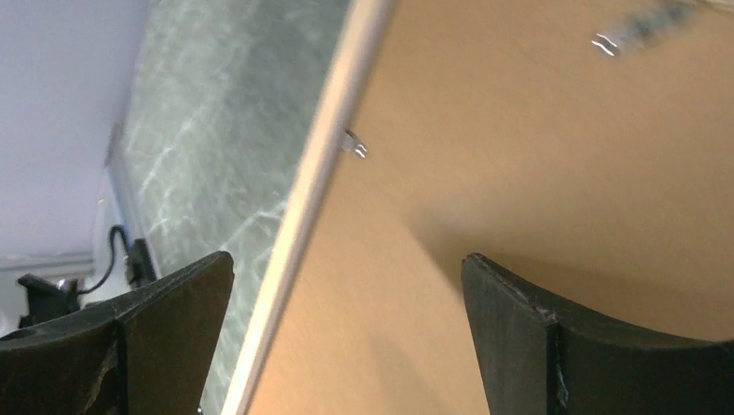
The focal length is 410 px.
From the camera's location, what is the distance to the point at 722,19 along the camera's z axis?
0.105m

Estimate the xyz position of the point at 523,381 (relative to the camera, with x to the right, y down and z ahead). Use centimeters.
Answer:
(3.6, 4.0, 9.4)

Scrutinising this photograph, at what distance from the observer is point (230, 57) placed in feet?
1.041

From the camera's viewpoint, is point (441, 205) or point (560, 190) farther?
point (441, 205)

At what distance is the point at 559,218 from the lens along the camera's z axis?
13.5 centimetres

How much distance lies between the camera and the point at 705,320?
109mm

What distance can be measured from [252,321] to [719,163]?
24.3cm

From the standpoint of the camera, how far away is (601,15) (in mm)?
122

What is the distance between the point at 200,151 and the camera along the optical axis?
365 mm

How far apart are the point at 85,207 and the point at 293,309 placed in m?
0.592

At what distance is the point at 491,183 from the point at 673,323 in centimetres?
6.9

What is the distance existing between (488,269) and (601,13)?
8.4 cm

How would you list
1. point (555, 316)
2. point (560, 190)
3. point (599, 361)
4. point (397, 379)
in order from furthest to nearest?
point (397, 379)
point (560, 190)
point (555, 316)
point (599, 361)

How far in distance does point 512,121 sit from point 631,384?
0.105 meters

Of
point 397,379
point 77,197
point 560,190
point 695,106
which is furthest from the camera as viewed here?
point 77,197

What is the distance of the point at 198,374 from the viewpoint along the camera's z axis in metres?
0.119

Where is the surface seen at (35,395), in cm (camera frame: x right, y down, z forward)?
(-5.0, 2.8, 5.9)

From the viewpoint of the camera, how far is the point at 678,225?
11.3 cm

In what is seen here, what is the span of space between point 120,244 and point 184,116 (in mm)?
216

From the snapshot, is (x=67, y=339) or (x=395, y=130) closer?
(x=67, y=339)

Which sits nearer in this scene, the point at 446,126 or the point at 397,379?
the point at 446,126

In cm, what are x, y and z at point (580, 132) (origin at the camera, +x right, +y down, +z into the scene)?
(6.7, -2.4, 12.9)

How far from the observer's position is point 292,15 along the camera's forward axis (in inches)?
10.05
